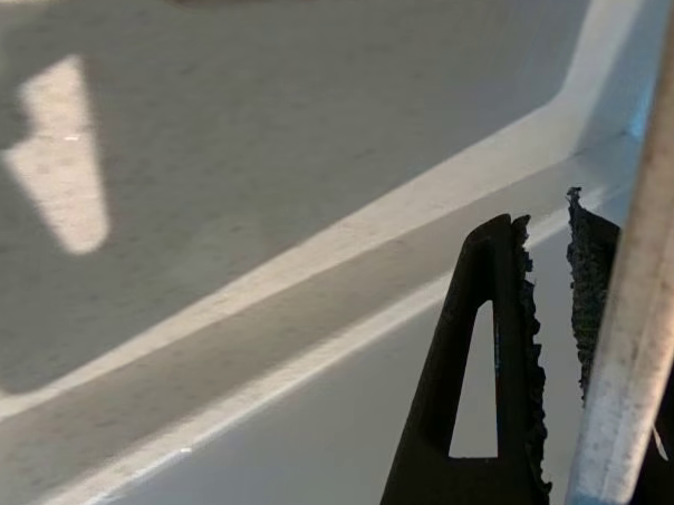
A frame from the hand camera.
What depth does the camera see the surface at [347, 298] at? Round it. 40 cm.
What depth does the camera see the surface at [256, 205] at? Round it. 33 cm.
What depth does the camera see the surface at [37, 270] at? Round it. 27 cm.
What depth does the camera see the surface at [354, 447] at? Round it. 35 cm.
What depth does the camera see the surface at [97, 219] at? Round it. 28 cm.
